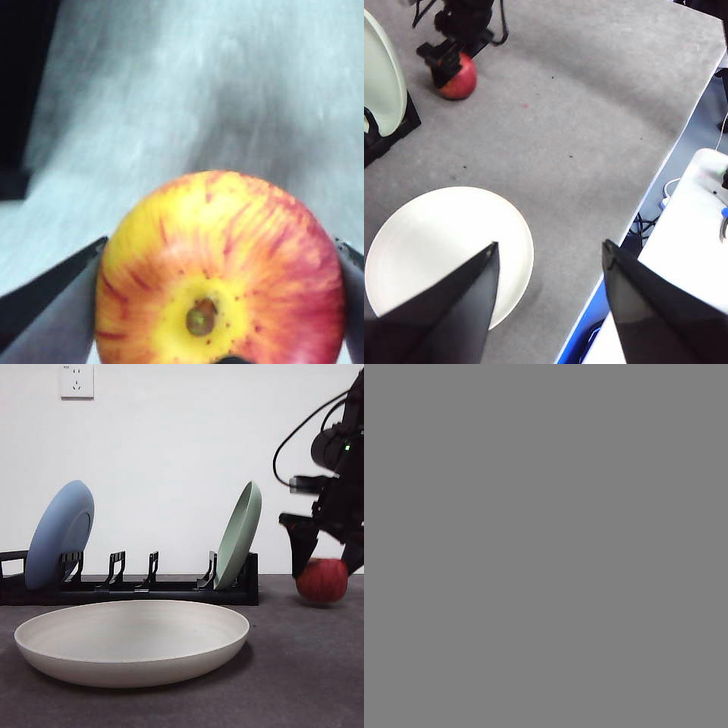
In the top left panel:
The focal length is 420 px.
is the point at x=162, y=172 more distant from the lens than the apple at x=219, y=286
Answer: Yes
How far is the point at x=235, y=77 from where the picture was taken (inches)? Roughly is fine.
Answer: About 7 inches
From where this photo was taken, how far away is the point at x=82, y=157 (inches)? Roughly is fine.
Answer: About 7 inches
